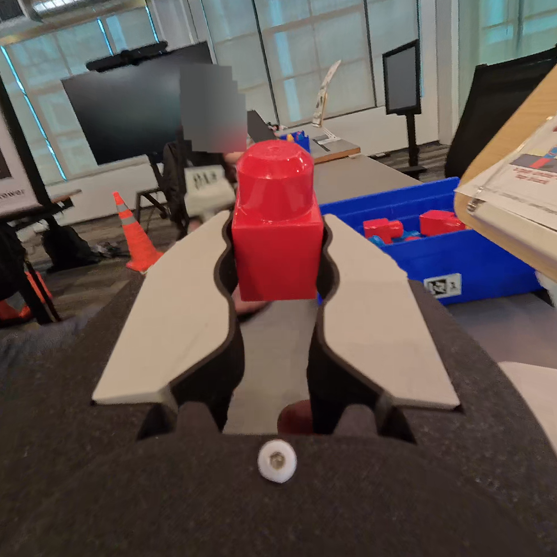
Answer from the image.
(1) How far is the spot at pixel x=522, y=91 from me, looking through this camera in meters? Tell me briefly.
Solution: From where the picture was taken, the spot at pixel x=522, y=91 is about 0.94 m away.
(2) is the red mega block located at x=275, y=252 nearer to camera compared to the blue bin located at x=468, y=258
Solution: Yes
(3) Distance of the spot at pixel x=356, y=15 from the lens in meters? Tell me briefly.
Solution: In this image, the depth of the spot at pixel x=356, y=15 is roughly 4.02 m.
